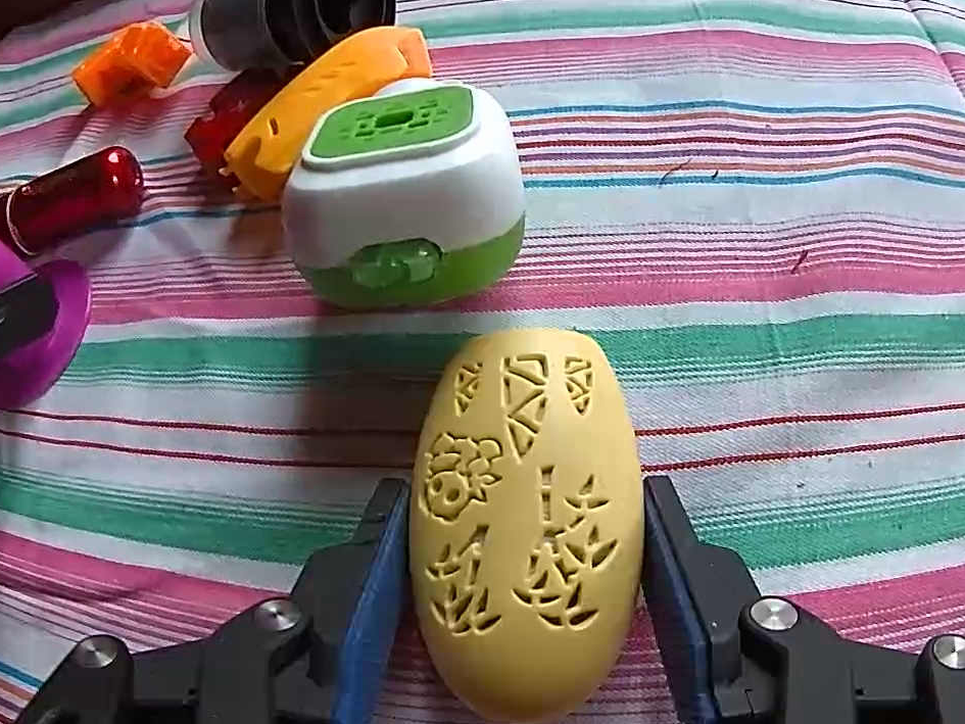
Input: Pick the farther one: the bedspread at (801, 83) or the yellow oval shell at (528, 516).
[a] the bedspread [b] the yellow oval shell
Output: [a]
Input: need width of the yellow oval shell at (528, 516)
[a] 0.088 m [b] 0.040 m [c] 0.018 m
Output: [b]
